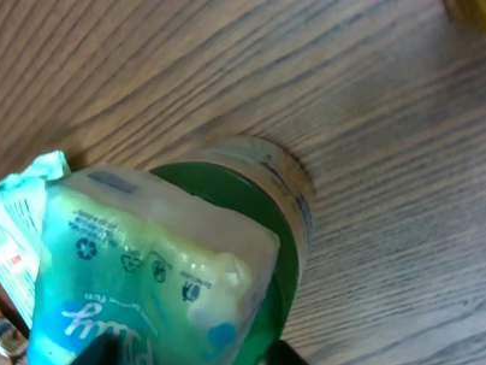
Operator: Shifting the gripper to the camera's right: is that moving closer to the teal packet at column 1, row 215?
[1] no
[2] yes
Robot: [1]
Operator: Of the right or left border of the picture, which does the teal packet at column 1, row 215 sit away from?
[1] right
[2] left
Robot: [1]
